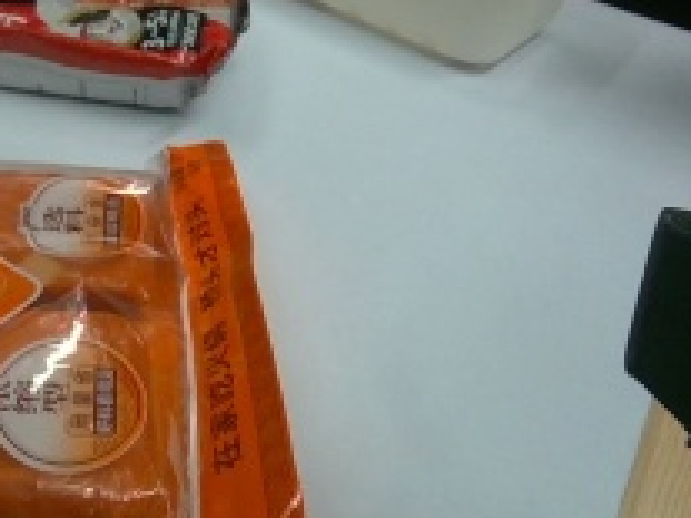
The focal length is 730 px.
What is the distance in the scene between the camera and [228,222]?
0.716 feet

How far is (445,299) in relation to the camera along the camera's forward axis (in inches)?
10.28

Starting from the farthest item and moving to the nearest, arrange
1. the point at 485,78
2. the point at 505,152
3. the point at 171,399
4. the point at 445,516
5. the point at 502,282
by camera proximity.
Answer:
1. the point at 485,78
2. the point at 505,152
3. the point at 502,282
4. the point at 445,516
5. the point at 171,399

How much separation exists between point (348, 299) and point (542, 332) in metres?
0.067

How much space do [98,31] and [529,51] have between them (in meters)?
0.278

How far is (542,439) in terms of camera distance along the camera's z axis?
0.736 ft

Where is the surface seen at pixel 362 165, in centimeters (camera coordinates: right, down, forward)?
(0.6, -4.0, 31.3)

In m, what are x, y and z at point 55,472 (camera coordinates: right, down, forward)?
(-0.060, 0.044, 0.144)

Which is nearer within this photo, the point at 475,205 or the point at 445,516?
the point at 445,516

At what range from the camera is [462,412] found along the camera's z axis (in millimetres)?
223

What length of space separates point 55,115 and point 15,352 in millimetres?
155

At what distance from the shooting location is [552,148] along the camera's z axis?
36.9 centimetres

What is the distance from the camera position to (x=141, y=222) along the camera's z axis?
0.693ft

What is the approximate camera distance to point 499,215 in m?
0.311

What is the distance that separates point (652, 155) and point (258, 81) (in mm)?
200

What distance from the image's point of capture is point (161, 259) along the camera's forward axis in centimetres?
20.9

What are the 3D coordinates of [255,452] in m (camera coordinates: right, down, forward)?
(-0.020, 0.042, 0.161)

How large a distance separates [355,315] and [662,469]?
0.316ft

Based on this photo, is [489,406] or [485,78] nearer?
[489,406]

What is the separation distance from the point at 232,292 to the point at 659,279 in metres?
0.127

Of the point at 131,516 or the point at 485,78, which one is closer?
the point at 131,516

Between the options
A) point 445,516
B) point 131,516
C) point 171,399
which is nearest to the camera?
point 131,516

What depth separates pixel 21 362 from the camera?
15.8 cm
